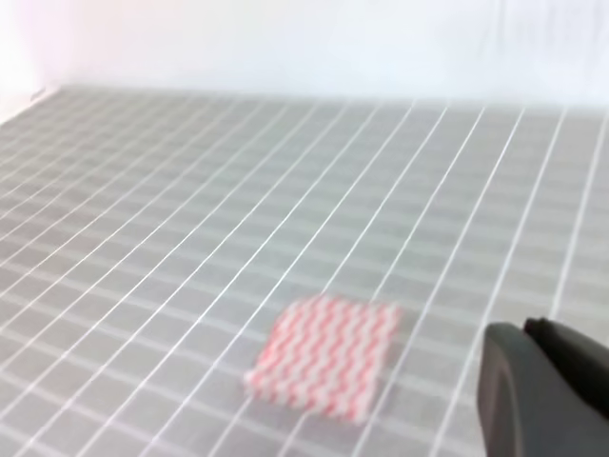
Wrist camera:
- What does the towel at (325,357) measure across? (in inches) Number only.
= 4.1
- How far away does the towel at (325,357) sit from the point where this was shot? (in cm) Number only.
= 47.6
